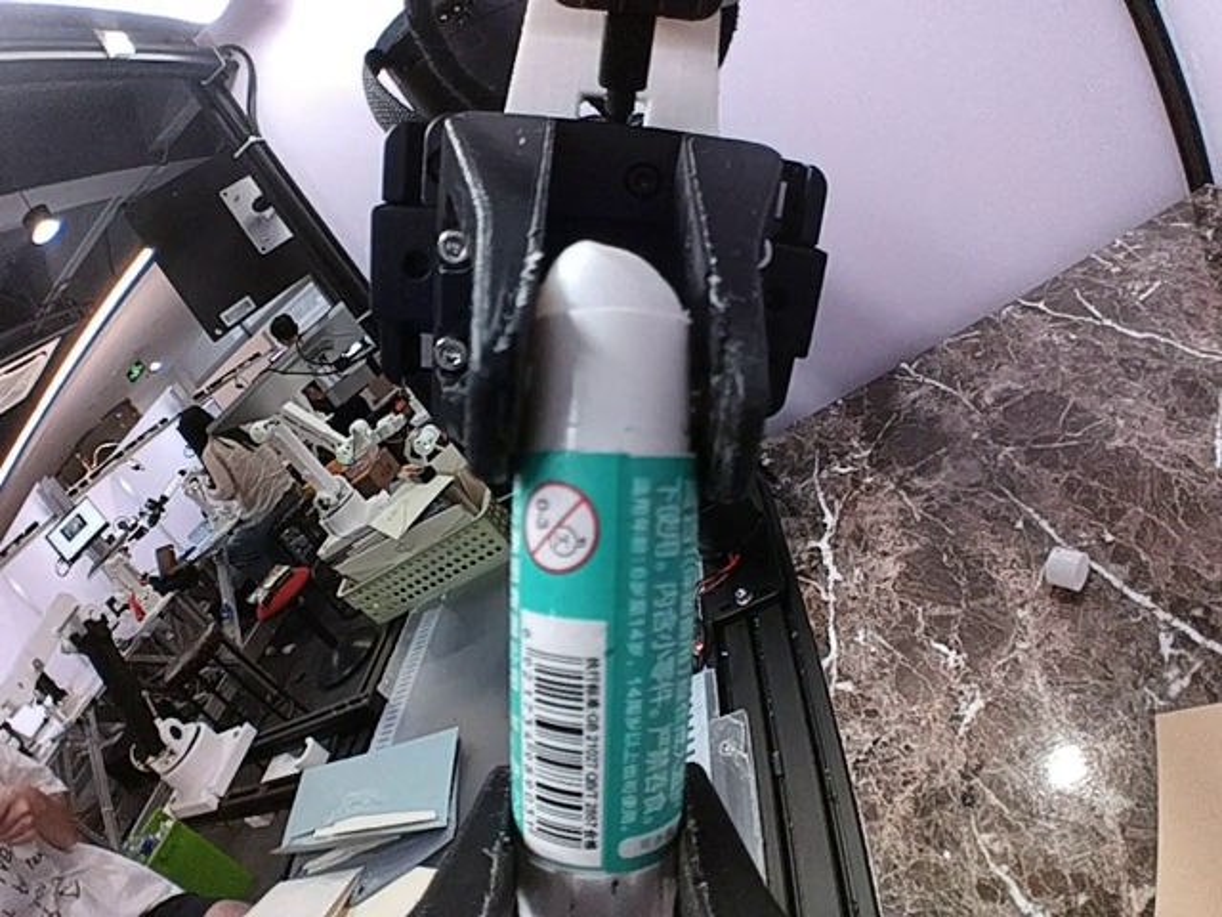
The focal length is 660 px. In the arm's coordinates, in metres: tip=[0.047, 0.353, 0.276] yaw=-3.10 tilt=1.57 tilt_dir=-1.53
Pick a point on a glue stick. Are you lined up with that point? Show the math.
Glue stick: pixel (585, 648)
Where the gripper would land, going straight down: below the picture
Error right in the picture ≈ 0.018 m
Error up in the picture ≈ -0.005 m (as if seen from straight overhead; perspective puts the point's pixel above the landing spot)
Picture right, in the arm's axes = (cos(yaw), sin(yaw)) = (cos(-3.10), sin(-3.10)) = (-0.999, -0.042)
Picture up, in the arm's axes = (-sin(yaw), cos(yaw)) = (0.042, -0.999)
Move = error right × picture right + error up × picture up = 0.018 × (-0.999, -0.042) + (-0.005) × (0.042, -0.999) = (-0.018, 0.004) m
Target = tip + move = (0.047, 0.353) + (-0.018, 0.004) = (0.029, 0.357) m
Distance to move = √((-0.018)² + 0.004²) = 0.018 m
Lined up (within 0.02 m)? 0.018 < 0.02, so yes
